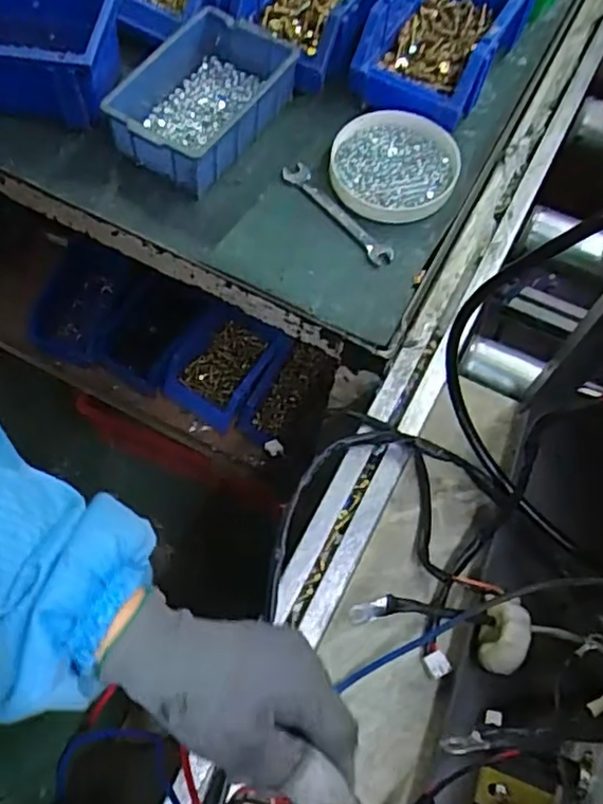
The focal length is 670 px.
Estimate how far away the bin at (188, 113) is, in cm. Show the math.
Opposite edges: (258, 27), (135, 164)
True size across the view: about 16.2 cm
Size in pixels = sqrt((258 - 135)^2 + (164 - 27)^2) = 184 px
Distance from the camera = focal length * true size / size in pixels = 670 * 16.2 / 184 = 59.0 cm
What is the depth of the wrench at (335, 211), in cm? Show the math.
Opposite edges: (288, 167), (390, 263)
True size across the view: about 11.7 cm
Size in pixels = sqrt((390 - 288)^2 + (263 - 167)^2) = 140 px
Distance from the camera = focal length * true size / size in pixels = 670 * 11.7 / 140 = 56.0 cm
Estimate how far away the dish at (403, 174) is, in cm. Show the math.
Opposite edges: (328, 167), (461, 167)
True size across the view: about 11.1 cm
Size in pixels = 461 - 328 = 133 px
Distance from the camera = focal length * true size / size in pixels = 670 * 11.1 / 133 = 55.9 cm
